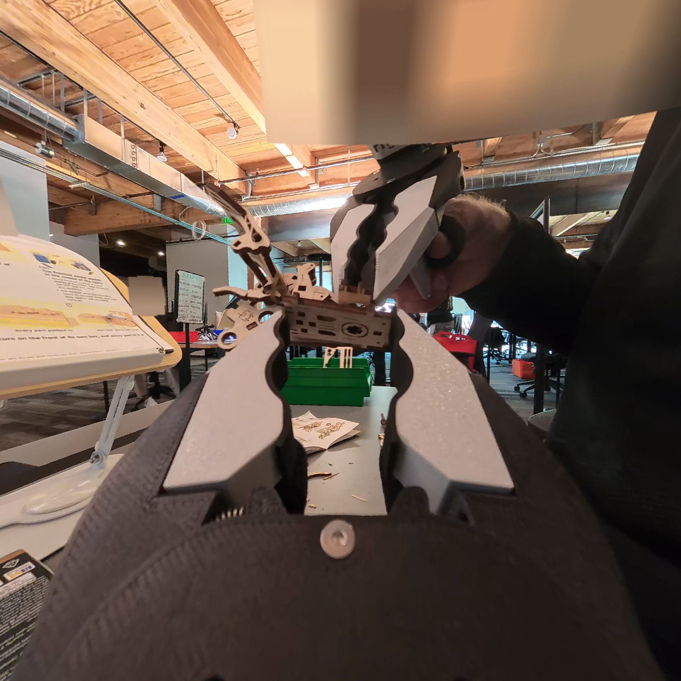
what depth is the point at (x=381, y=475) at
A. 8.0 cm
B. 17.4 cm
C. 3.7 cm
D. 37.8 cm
D

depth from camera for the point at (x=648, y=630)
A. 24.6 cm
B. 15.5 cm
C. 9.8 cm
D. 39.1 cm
B

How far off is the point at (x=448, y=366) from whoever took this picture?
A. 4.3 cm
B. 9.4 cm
B

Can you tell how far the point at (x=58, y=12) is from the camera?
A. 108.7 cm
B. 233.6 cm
B

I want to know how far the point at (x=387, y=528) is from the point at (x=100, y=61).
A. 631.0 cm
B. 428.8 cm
B

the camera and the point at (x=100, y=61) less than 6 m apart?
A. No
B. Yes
B

